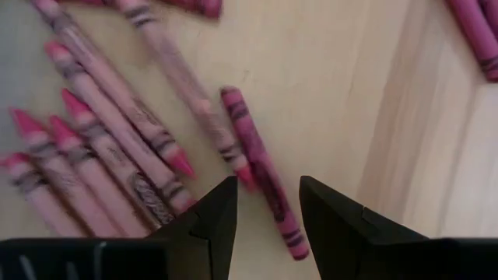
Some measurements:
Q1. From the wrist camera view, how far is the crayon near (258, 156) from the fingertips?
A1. Approximately 0.013 m.

